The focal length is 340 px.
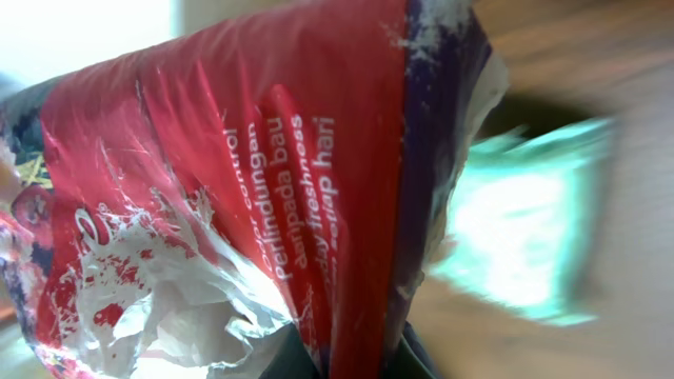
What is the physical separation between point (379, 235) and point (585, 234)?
6.34 inches

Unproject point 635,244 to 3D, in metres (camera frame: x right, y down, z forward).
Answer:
(0.140, 0.026, 0.157)

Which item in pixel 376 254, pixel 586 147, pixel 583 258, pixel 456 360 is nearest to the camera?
pixel 376 254

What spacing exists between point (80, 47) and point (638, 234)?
2.525 feet

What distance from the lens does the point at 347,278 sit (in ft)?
0.223

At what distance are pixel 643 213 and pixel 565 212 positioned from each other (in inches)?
1.28

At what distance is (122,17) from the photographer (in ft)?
1.621

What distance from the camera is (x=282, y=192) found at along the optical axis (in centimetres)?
7.7

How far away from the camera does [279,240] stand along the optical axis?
7.5 cm

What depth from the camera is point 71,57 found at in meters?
0.613

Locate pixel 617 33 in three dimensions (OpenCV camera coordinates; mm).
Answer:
(104, -57, 124)

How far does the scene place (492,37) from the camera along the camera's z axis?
16.6 cm

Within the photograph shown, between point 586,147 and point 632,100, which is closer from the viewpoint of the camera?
point 632,100

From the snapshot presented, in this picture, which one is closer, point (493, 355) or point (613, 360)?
point (613, 360)

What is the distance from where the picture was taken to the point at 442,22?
0.257ft

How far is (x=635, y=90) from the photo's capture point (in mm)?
128

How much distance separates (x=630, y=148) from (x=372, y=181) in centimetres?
13.3

